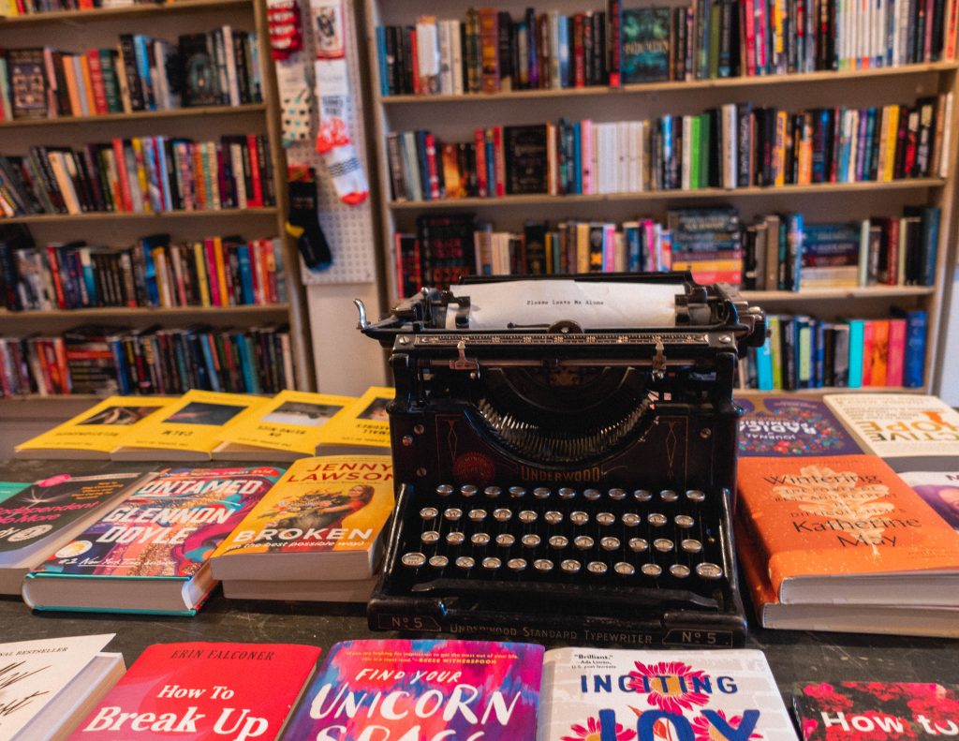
> Can you estimate how wide the black typewriter at (565, 460) actually is in inches?
Probably around 12.0 inches.
> What distance separates the black typewriter at (565, 460) from the camera in inches?
33.9 inches from the camera.
> The hardcover book at (152, 545) length in inches?
That's around 9.2 inches.
> I'm curious how long the typewriter keyboard at (567, 536) is. I need it in inches.
It's 9.8 inches long.
> Distance from the hardcover book at (152, 545) to the typewriter keyboard at (567, 536) in inches?
About 13.6 inches.
